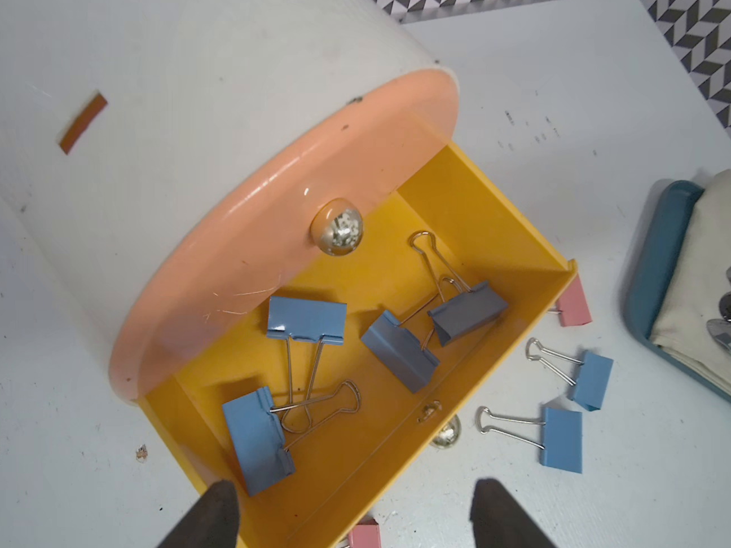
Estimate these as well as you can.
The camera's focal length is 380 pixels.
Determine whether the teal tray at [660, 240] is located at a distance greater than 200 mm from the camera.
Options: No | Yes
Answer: Yes
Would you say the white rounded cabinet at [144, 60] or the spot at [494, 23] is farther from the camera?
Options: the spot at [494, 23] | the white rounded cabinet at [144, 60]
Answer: the spot at [494, 23]
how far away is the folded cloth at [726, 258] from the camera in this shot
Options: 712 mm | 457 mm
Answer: 457 mm
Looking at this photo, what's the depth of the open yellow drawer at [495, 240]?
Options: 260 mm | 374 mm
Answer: 260 mm
